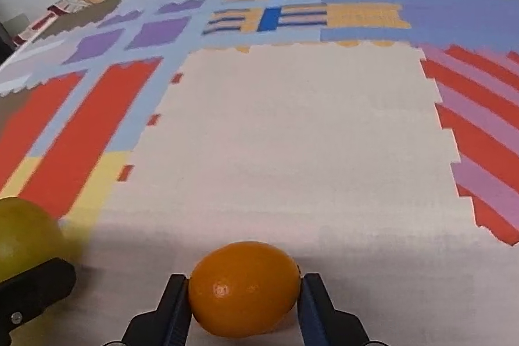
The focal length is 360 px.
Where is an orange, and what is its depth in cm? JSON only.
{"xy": [243, 286], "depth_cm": 10.4}
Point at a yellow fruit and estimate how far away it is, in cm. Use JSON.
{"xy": [14, 234], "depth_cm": 12.8}
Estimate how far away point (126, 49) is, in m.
0.334
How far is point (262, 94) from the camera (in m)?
0.230
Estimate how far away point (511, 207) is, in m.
0.139
